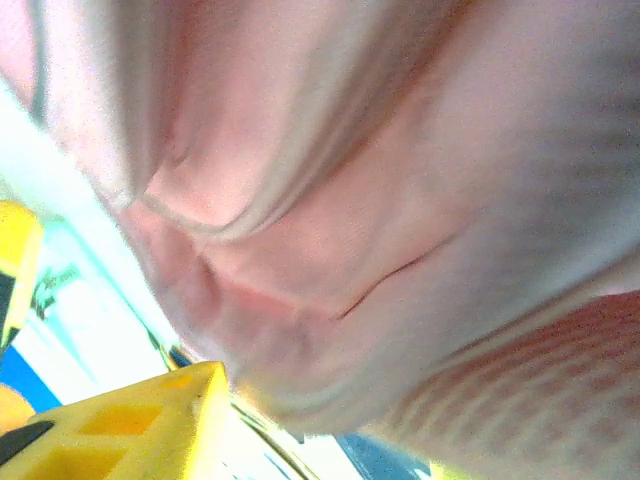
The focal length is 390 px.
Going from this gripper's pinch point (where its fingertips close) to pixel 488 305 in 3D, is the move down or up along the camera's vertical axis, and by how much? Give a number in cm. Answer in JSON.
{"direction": "up", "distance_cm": 2.1}

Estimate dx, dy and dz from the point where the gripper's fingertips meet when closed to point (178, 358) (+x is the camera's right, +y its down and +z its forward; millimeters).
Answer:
(-159, 100, 347)

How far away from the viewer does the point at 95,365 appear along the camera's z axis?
1.528 ft

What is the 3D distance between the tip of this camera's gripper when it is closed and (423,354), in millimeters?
26

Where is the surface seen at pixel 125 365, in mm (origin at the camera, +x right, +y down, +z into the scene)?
(-241, 157, 488)

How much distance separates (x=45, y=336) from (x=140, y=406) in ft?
1.55

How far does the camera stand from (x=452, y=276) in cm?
7.5

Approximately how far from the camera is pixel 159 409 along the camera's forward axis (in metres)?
0.07

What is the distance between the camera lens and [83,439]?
59mm

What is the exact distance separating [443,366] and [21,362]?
2.400 feet

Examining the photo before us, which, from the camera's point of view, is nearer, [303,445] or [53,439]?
[53,439]

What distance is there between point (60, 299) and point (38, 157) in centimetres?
16.2

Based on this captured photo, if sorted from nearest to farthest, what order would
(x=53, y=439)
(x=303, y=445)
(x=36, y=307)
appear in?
1. (x=53, y=439)
2. (x=303, y=445)
3. (x=36, y=307)

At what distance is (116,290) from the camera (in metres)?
0.49

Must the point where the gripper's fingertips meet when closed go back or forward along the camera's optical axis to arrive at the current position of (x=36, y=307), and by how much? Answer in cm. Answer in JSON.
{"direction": "forward", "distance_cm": 34.5}

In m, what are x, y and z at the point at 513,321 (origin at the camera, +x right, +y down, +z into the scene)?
(0.038, 0.016, 0.075)

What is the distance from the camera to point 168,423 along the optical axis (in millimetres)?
64

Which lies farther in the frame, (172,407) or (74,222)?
(74,222)

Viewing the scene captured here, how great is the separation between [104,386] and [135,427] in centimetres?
47.8

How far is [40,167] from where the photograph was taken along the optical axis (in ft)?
1.39

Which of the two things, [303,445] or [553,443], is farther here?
[303,445]

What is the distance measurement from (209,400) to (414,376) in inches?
1.68

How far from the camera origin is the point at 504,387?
7.2cm

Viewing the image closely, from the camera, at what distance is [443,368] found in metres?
0.08

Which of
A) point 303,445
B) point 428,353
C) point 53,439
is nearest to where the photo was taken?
point 53,439

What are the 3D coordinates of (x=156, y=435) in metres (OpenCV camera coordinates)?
(-0.025, 0.030, 0.060)
